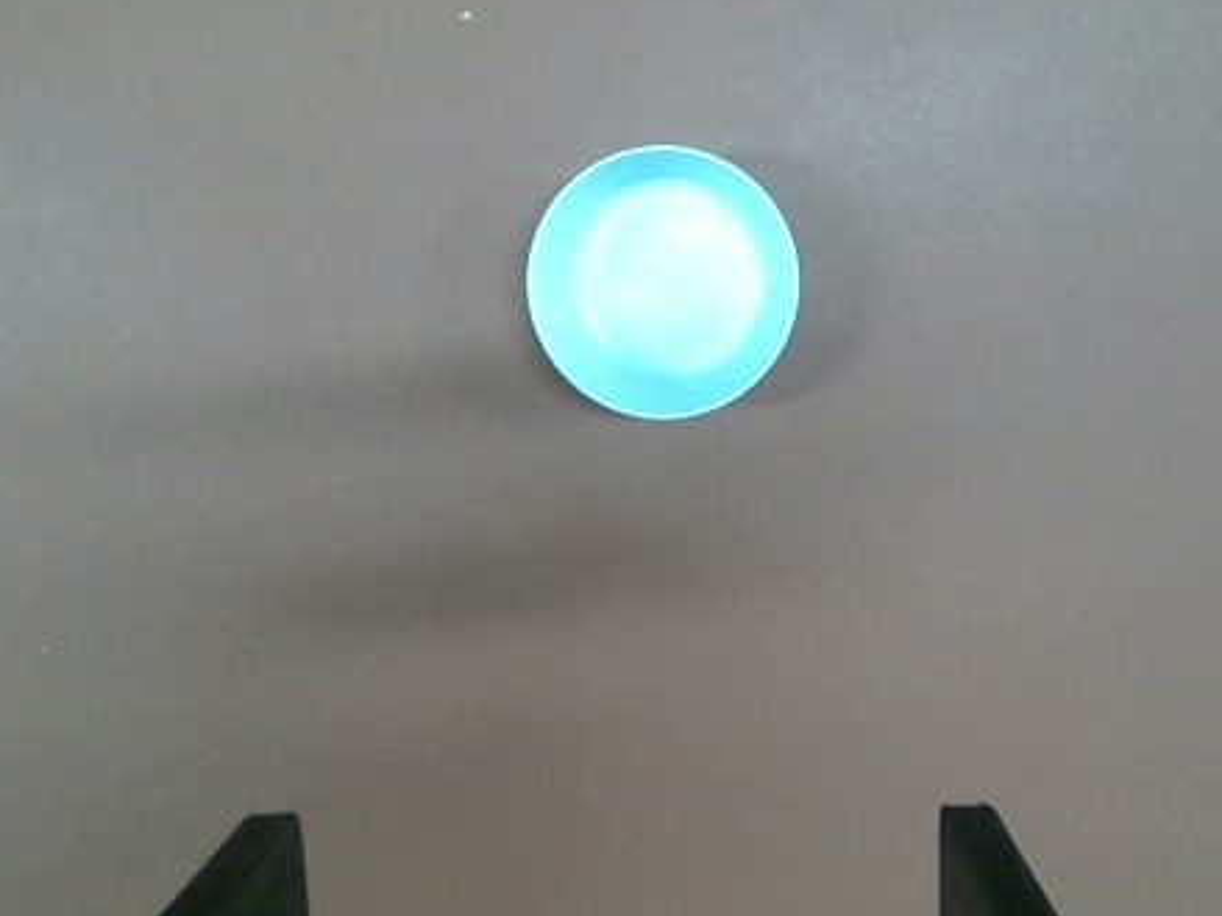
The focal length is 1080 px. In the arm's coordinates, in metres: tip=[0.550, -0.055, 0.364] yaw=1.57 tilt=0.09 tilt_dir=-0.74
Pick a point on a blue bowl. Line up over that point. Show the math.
Blue bowl: pixel (666, 263)
Where the gripper would land: (711, 420)
Offset right in the picture ≈ -0.021 m
Offset up in the picture ≈ 0.077 m
Picture right, in the arm's axes = (cos(yaw), sin(yaw)) = (cos(1.57), sin(1.57)) = (0.001, 1.000)
Picture up, in the arm's axes = (-sin(yaw), cos(yaw)) = (-1.000, 0.001)
Move = offset right · picture right + offset up · picture up = -0.021 · (0.001, 1.000) + 0.077 · (-1.000, 0.001) = (-0.077, -0.021) m
Goal = tip + move = (0.550, -0.055) + (-0.077, -0.021) = (0.473, -0.076) m
Length of the move = √((-0.077)² + (-0.021)²) = 0.080 m
Lined up to begin with (within 0.02 m)? 0.080 ≥ 0.02, so no
